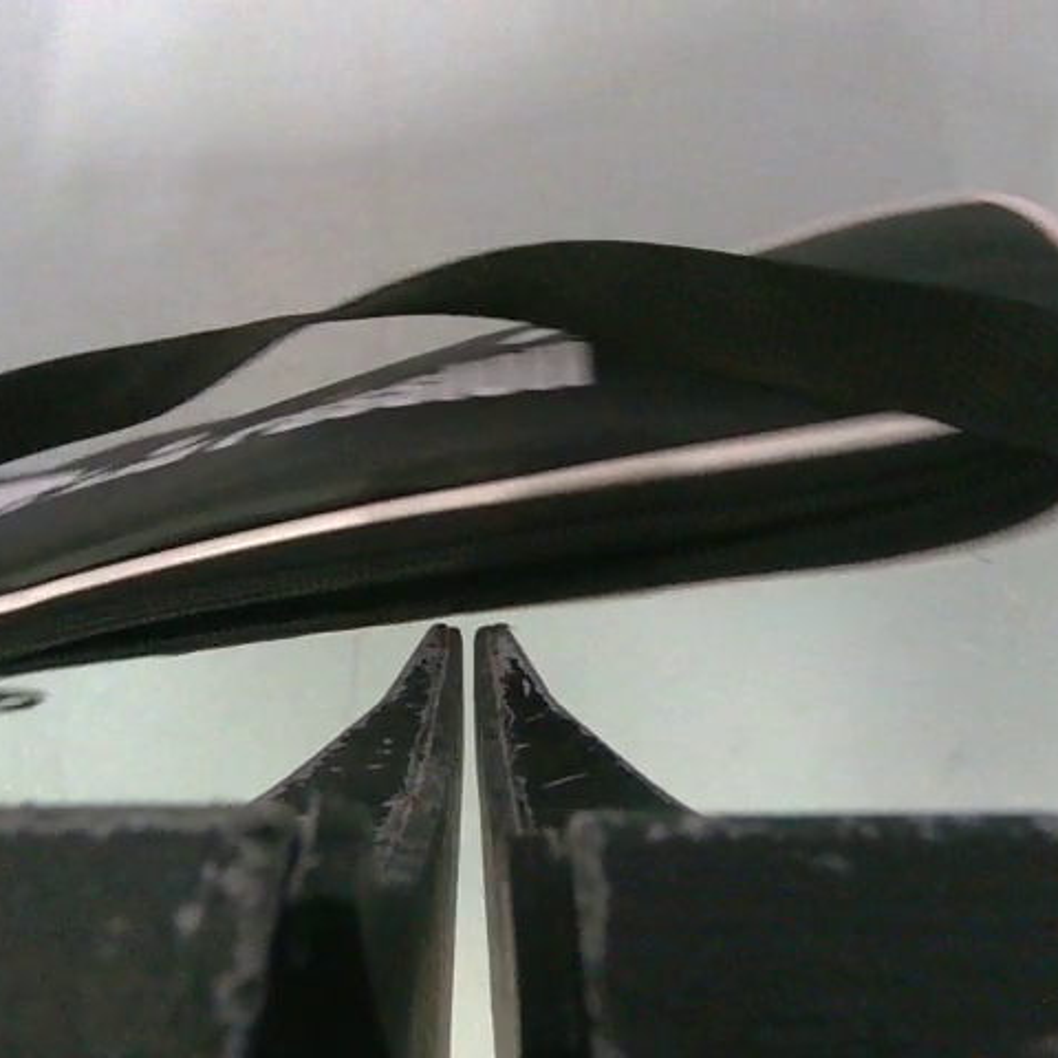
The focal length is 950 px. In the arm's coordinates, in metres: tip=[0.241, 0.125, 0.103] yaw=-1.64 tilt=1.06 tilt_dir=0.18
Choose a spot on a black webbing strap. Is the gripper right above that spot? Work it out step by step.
Black webbing strap: at (1034, 375)
Where the gripper would land: (627, 644)
Gap right in the picture ≈ 0.079 m
Gap up in the picture ≈ 0.031 m
Picture right, in the arm's axes = (cos(yaw), sin(yaw)) = (cos(-1.64), sin(-1.64)) = (-0.069, -0.998)
Picture up, in the arm's axes = (-sin(yaw), cos(yaw)) = (0.998, -0.069)
Move = gap right × picture right + gap up × picture up = 0.079 × (-0.069, -0.998) + 0.031 × (0.998, -0.069) = (0.025, -0.081) m
Target = tip + move = (0.241, 0.125) + (0.025, -0.081) = (0.266, 0.044) m
Distance to move = √(0.025² + (-0.081)²) = 0.085 m
Lined up (within 0.02 m)? 0.085 ≥ 0.02, so no
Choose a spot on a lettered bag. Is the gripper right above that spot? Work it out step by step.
Lettered bag: at (840, 397)
Where the gripper would land: (627, 644)
Gap right in the picture ≈ 0.058 m
Gap up in the picture ≈ 0.030 m
Picture right, in the arm's axes = (cos(yaw), sin(yaw)) = (cos(-1.64), sin(-1.64)) = (-0.069, -0.998)
Picture up, in the arm's axes = (-sin(yaw), cos(yaw)) = (0.998, -0.069)
Move = gap right × picture right + gap up × picture up = 0.058 × (-0.069, -0.998) + 0.030 × (0.998, -0.069) = (0.026, -0.060) m
Target = tip + move = (0.241, 0.125) + (0.026, -0.060) = (0.267, 0.065) m
Distance to move = √(0.026² + (-0.060)²) = 0.065 m
Lined up (within 0.02 m)? 0.065 ≥ 0.02, so no
